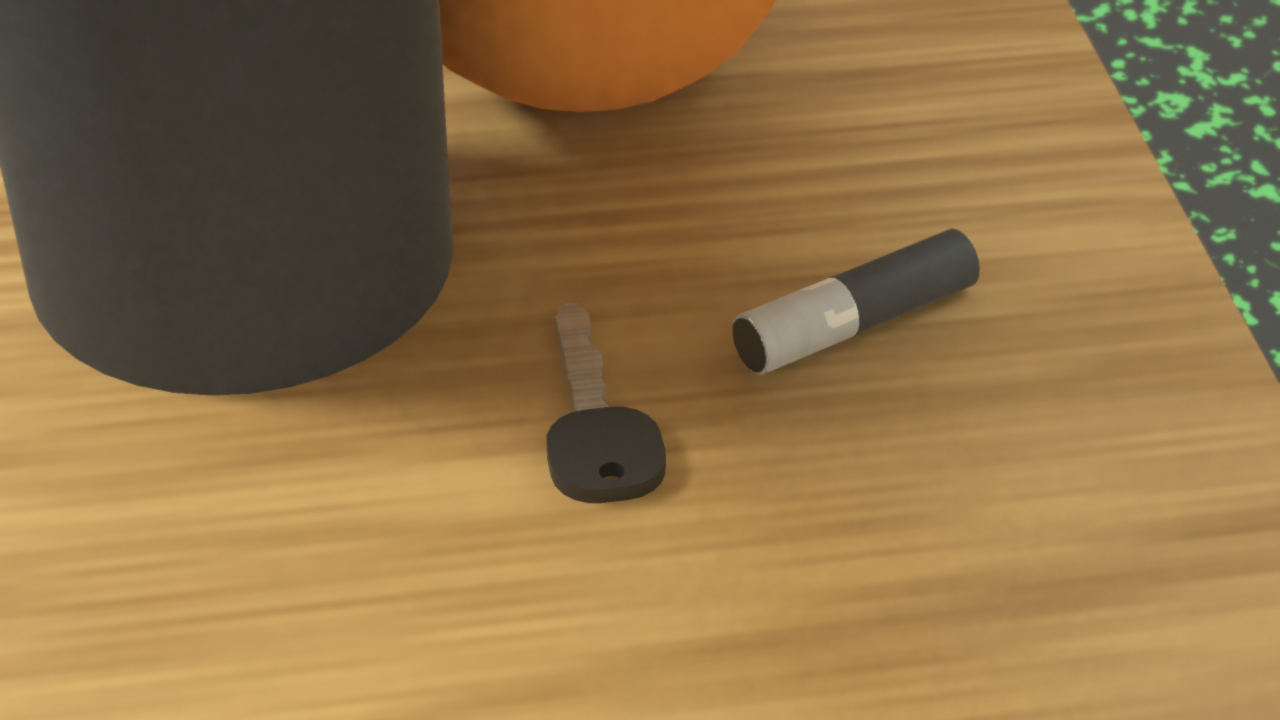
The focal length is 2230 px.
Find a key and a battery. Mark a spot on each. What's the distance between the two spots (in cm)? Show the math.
Key: pixel (599, 429), depth: about 35.1 cm
Battery: pixel (855, 301), depth: about 36.6 cm
Gap in the image plane: about 4.6 cm
Depth gap = 36.6 - 35.1 = 1.5 cm
Distance = sqrt(gap in the image plane^2 + depth gap^2) = sqrt(4.6^2 + 1.5^2) = 4.8 cm
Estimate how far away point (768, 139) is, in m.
0.415
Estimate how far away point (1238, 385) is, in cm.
36.5
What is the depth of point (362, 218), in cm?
34.9
